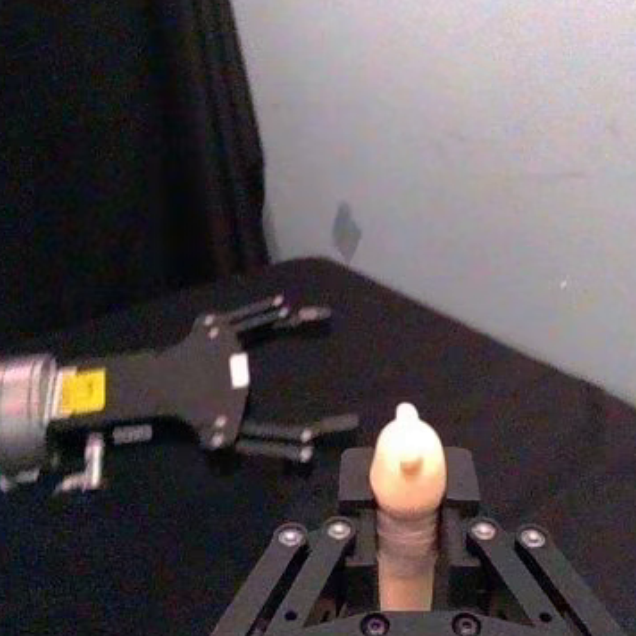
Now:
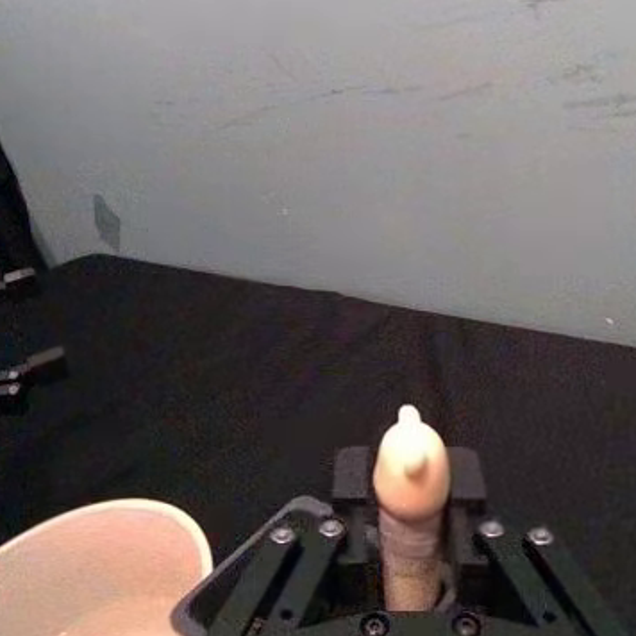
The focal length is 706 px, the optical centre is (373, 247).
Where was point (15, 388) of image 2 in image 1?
[306, 454]
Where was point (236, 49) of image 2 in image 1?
[564, 104]
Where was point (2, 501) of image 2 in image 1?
[230, 526]
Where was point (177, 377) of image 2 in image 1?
hidden
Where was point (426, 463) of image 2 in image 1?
moved
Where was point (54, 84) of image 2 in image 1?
[334, 88]
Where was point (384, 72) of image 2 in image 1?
out of view
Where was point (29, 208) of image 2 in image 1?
[268, 194]
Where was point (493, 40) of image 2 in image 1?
out of view
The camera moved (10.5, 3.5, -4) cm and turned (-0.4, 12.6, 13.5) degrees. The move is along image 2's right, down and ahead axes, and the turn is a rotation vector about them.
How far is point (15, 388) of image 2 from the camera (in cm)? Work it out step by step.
Same point in image 1: (306, 454)
Lens distortion: small
Without the rotation = (306, 454) rotated by (0.4, -12.6, -13.5) degrees = (198, 485)
Shift in x = 198 - 15 = 183 px
Pixels from centre = 198 - 373 = -175 px
Depth = (focal length * move right - pixels from centre * move ahead) / shift = (706 * 10.5 - (-175) * (-4)) / 183 = (7413 - 700) / 183 = 6713 / 183 = 36.7 cm
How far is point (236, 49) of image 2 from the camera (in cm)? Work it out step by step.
Same point in image 1: (564, 104)
Lens distortion: small
Without the rotation = (564, 104) rotated by (0.4, -12.6, -13.5) degrees = (368, 81)
Shift in x = 368 - 236 = 132 px
Pixels from centre = 368 - 373 = -5 px
Depth = (focal length * move right - pixels from centre * move ahead) / shift = (706 * 10.5 - (-5) * (-4)) / 132 = (7413 - 20) / 132 = 7393 / 132 = 56.0 cm
